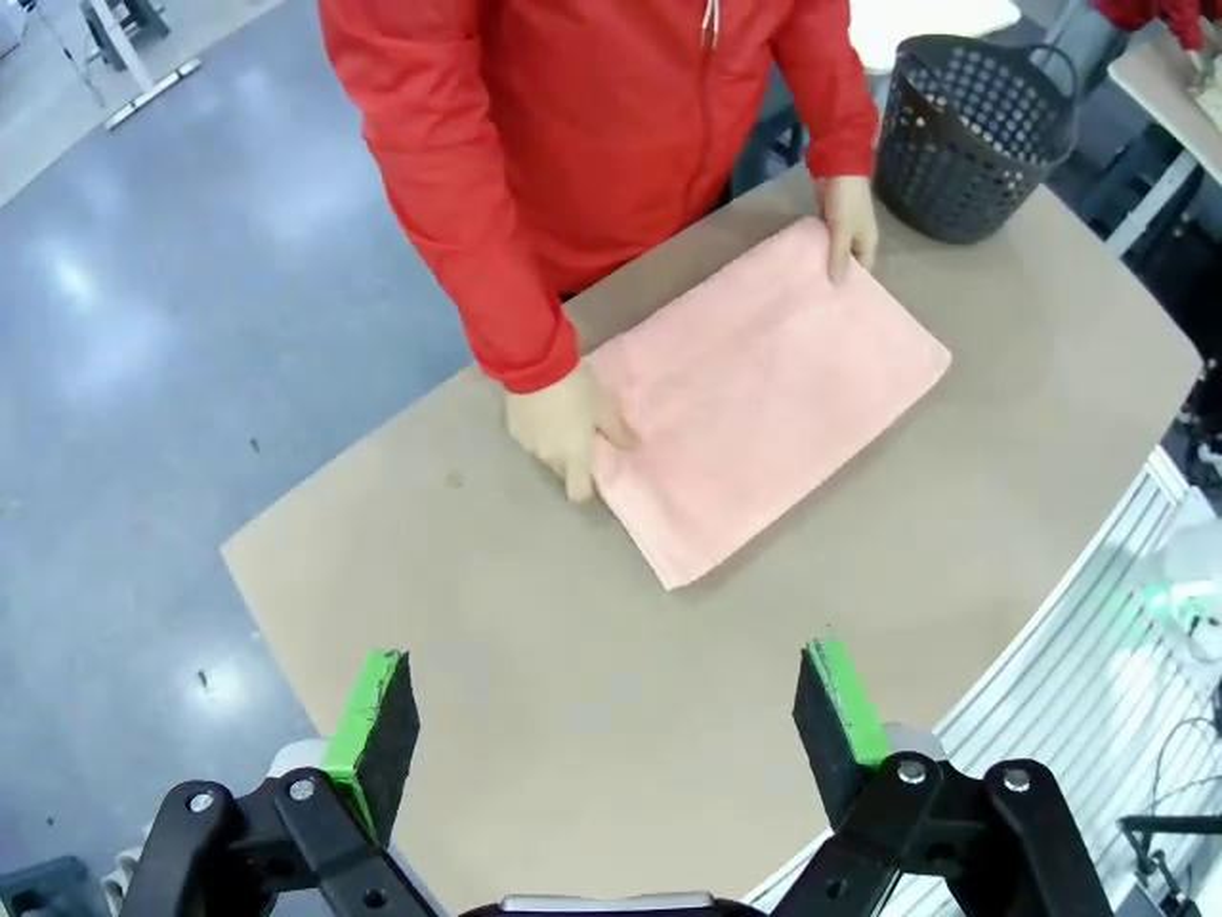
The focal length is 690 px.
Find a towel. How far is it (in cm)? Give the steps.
Location: (764, 392)
Edges: (674, 300), (818, 483)
Apparent size = √((818 - 674)² + (483 - 300)²) = 233 px
Real size ≈ 24.7 cm
Depth = focal length × real size / apparent size = 690 × 24.7 / 233 = 73.1 cm
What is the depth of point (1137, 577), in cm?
77.9
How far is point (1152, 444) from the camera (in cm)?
70.3
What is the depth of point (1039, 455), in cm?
70.0
